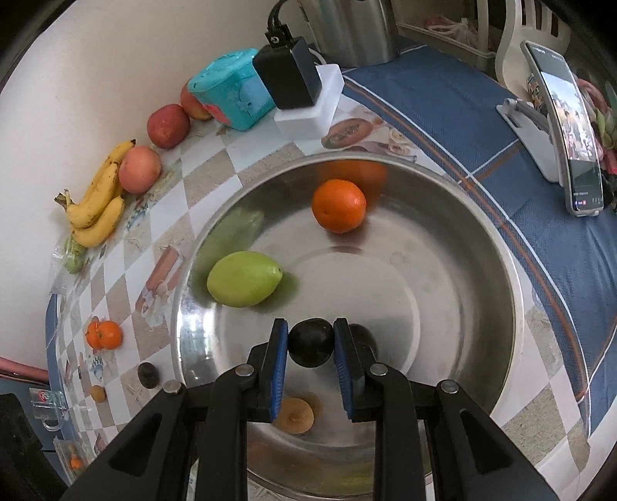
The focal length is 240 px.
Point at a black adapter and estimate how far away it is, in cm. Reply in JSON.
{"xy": [287, 77], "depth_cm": 15.1}
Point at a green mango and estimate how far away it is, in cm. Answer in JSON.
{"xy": [244, 278], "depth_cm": 14.9}
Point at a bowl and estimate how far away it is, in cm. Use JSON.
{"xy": [463, 278], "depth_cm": 12.8}
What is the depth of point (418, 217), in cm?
14.6
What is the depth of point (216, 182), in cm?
23.1
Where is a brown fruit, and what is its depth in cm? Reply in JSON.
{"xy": [295, 415], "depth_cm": 12.3}
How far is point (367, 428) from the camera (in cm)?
12.5
